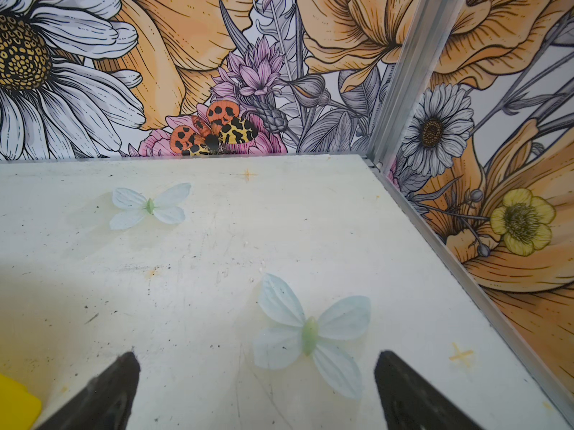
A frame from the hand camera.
What's the straight distance from the spot at (489, 333) over to the spot at (425, 255)? I need it in inches. 3.4 inches
Compare the depth of the spot at (489, 333) and the spot at (466, 166). Which is farther? The spot at (466, 166)
How far does the spot at (443, 333) lie from the point of view of this shot? I need it in inches. 9.1 inches
Please tell me whether the spot at (436, 396) or the spot at (425, 255) is farther from the camera. The spot at (425, 255)
I'm checking: the spot at (12, 61) further than 6 inches from the camera? Yes
How far is the spot at (534, 228) from where the picture was taken? I need it in inches. 11.2 inches
